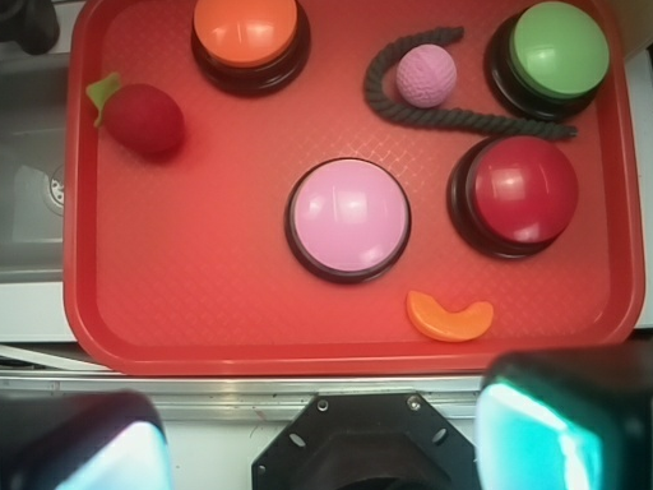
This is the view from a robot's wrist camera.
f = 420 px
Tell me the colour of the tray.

The tray is red.

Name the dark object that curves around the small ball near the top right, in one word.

Rope

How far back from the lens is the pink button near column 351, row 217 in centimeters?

26.9 centimetres

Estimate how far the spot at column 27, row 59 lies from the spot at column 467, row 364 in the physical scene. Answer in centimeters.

40.3 centimetres

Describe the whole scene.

A tray holds four dome-shaped push buttons in orange, green, red and pink, along with a toy strawberry, a small pink textured ball, a dark rope and an orange curved slice. Parts of a gripper show along the bottom edge, and a grey sink-like basin is partly visible on the left.

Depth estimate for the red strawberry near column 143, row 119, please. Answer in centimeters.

27.3 centimetres

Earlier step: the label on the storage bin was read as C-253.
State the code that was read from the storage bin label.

The storage bin label was read as C-253.

